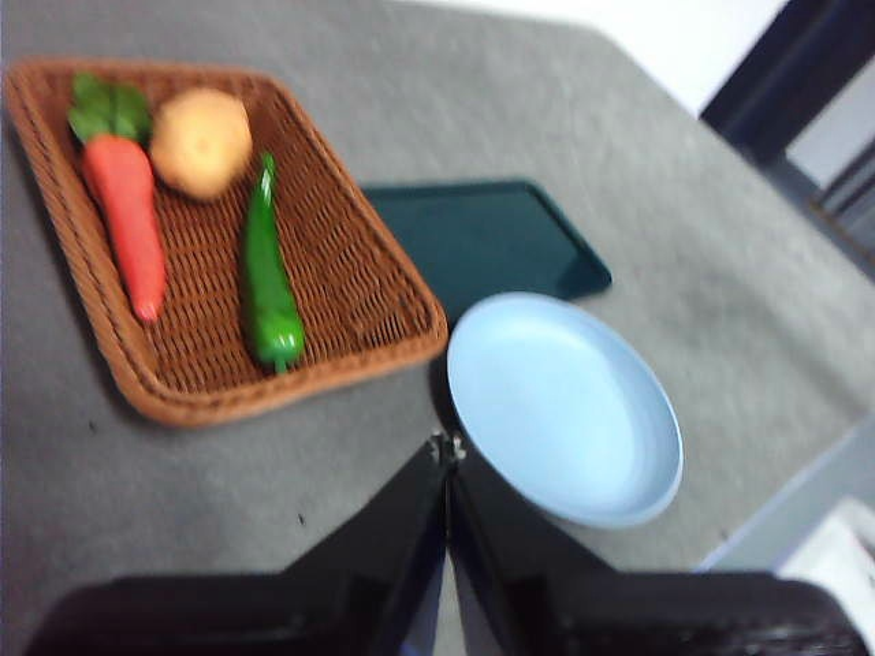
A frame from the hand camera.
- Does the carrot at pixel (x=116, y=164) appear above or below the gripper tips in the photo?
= above
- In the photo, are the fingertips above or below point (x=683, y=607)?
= above
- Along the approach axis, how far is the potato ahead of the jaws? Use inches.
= 12.5
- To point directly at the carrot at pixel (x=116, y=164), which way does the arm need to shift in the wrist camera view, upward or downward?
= up
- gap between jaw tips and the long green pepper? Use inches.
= 9.9
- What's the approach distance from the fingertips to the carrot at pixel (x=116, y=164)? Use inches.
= 11.4
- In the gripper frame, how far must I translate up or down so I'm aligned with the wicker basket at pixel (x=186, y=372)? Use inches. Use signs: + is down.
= 3.1
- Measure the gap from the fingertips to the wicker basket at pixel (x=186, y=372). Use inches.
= 10.8
